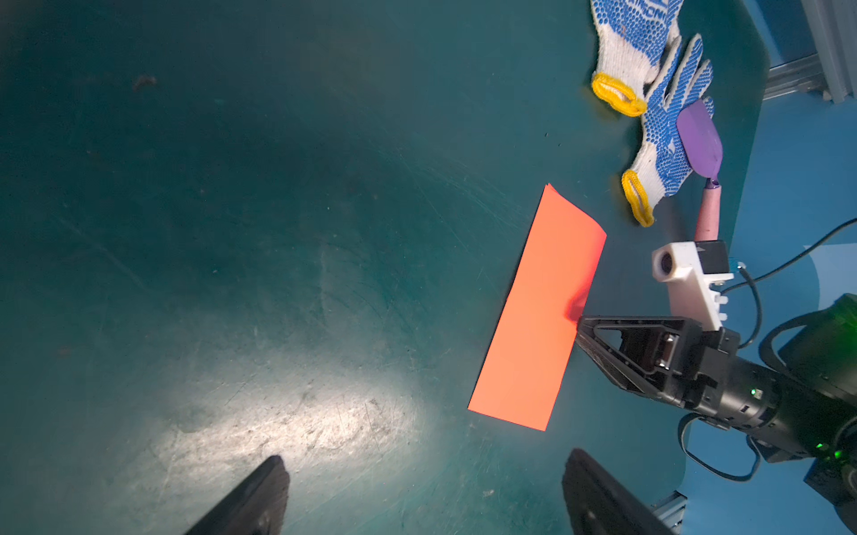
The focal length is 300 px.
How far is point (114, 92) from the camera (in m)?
0.127
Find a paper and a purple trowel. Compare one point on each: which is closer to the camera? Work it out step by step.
Paper: at (519, 381), depth: about 28.6 cm
Purple trowel: at (700, 140), depth: about 35.3 cm
Depths: 28.6 < 35.3
Closer to the camera: paper
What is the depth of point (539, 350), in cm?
29.5
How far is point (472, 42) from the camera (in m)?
0.209
